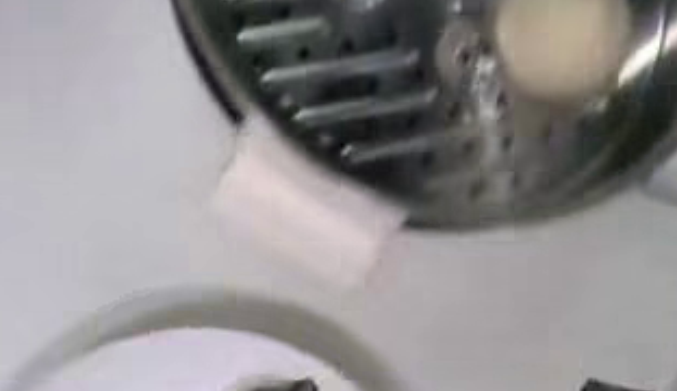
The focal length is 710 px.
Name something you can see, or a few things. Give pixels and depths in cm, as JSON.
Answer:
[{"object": "baozi", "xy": [560, 24], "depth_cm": 37.4}, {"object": "steamer", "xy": [369, 22], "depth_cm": 39.0}]

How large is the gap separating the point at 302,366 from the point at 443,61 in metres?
0.232

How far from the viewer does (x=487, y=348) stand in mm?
519

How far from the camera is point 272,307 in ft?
1.650

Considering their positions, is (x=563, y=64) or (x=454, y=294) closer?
(x=563, y=64)

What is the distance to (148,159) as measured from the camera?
50.4 cm

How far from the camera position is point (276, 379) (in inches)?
19.38

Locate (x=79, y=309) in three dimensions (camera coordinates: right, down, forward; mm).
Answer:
(-170, 76, 489)

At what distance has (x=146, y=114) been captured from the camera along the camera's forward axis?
0.508m

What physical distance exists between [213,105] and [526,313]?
275 millimetres

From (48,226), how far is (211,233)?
0.105 meters

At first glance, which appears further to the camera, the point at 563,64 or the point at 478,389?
the point at 478,389

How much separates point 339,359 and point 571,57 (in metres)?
0.261

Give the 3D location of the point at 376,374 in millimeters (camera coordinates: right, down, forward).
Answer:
(28, 128, 505)

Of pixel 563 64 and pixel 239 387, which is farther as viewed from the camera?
pixel 239 387

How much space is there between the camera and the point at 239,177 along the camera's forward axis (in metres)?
0.507

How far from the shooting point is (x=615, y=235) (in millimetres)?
540

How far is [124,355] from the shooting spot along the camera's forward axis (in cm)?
47.8
